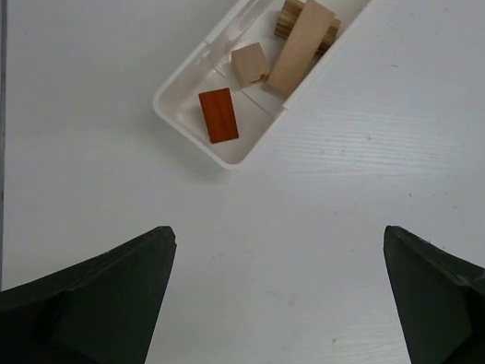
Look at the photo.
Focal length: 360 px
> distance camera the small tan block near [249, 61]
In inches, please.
13.8 in
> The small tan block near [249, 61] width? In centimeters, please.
3.3 cm
